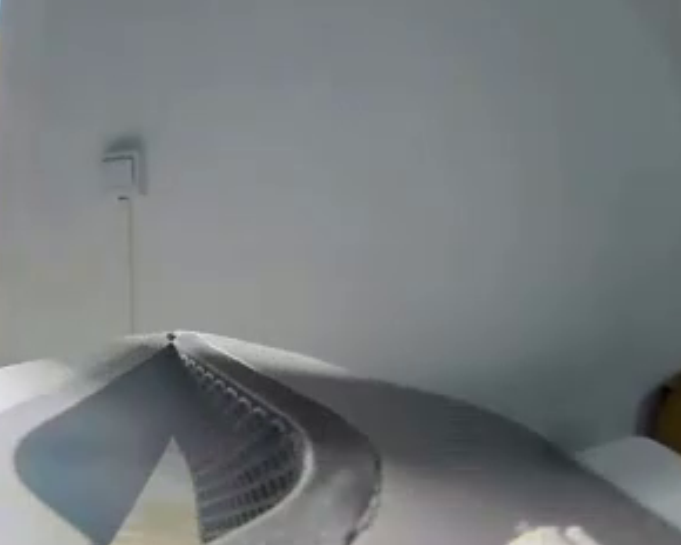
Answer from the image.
camera to the spot at (76,377) distance pls
A: 13.4 centimeters B: 7.6 centimeters
B
camera to the spot at (369,337) distance pls
A: 30.1 centimeters B: 64.9 centimeters C: 14.0 centimeters
B
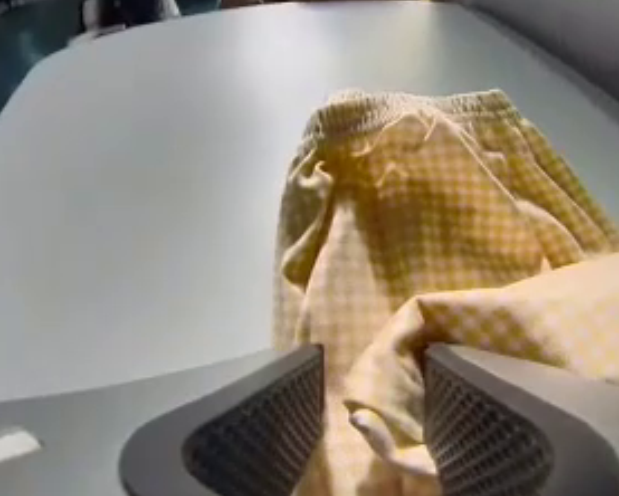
camera to the spot at (378,208) distance pls
A: 13.7 centimeters B: 5.0 centimeters C: 22.7 centimeters D: 8.3 centimeters
A
camera to the spot at (269,148) distance pls
A: 20.9 centimeters B: 10.3 centimeters
A
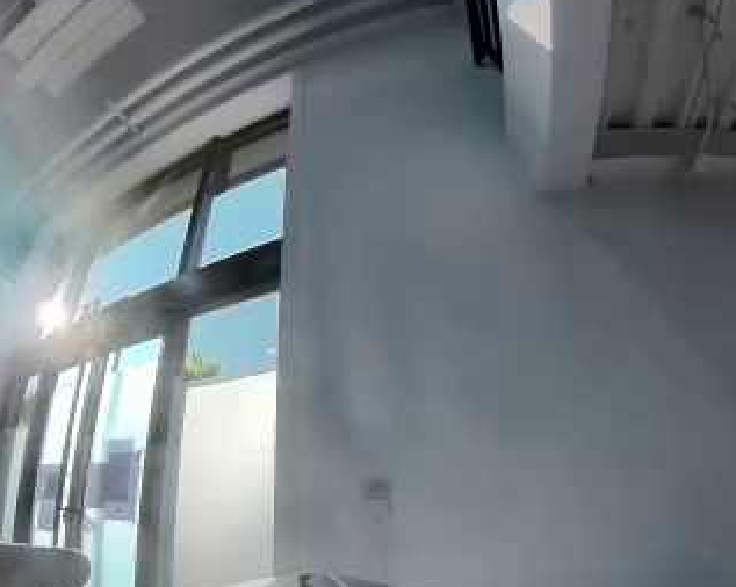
camera to the spot at (342,551) distance pls
A: 89.2 centimeters B: 238.2 centimeters C: 389.2 centimeters D: 145.8 centimeters
A
camera to the spot at (152,571) distance pls
A: 76.7 centimeters B: 117.2 centimeters
B
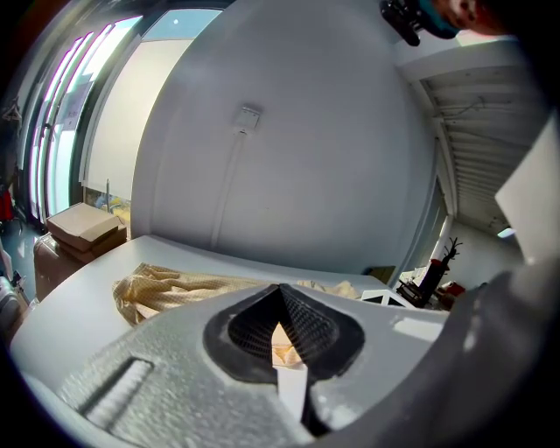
camera to the spot at (311,243) distance pls
A: 41.8 centimeters B: 152.4 centimeters C: 64.4 centimeters D: 99.0 centimeters
C
camera to the spot at (229,112) distance pls
A: 95.9 centimeters B: 60.7 centimeters C: 38.4 centimeters
C
